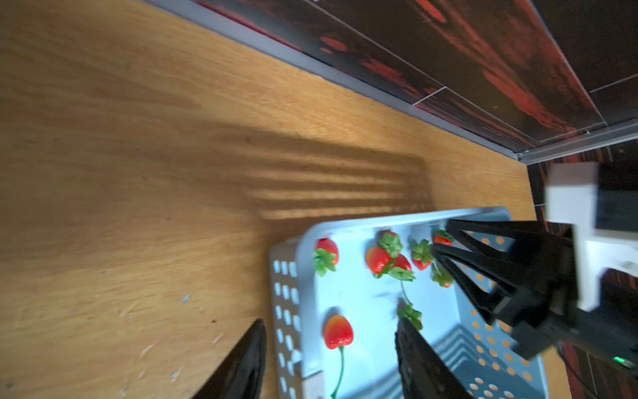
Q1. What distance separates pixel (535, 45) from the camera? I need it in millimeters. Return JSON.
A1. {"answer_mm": 263}

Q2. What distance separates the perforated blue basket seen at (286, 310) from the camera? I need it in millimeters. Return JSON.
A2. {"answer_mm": 159}

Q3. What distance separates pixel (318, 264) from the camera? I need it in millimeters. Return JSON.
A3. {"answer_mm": 196}

